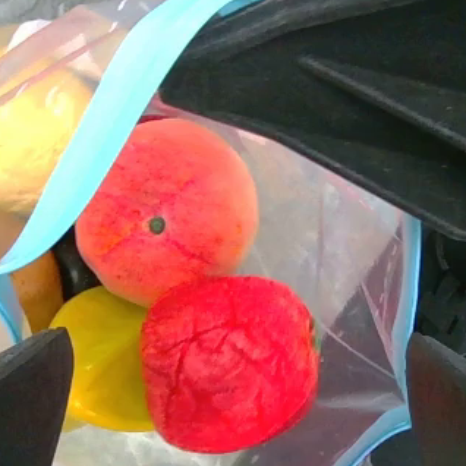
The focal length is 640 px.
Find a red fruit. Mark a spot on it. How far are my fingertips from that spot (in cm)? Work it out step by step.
Where the fingertips would meet: at (237, 346), depth ≈ 14.9 cm
Red fruit: at (167, 217), depth ≈ 24.0 cm
Forward = object depth − fingertip depth = 24.0 − 14.9 = 9.1 cm
Right of the fingertips ≈ -3.0 cm
Down from the fingertips ≈ -3.8 cm
Straight-line distance = √(forward² + right² + down²) = √(9.1² + (-3.0)² + (-3.8)²) = 10.3 cm
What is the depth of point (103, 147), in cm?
12.5
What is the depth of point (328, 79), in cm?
12.2
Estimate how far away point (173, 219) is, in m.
0.240
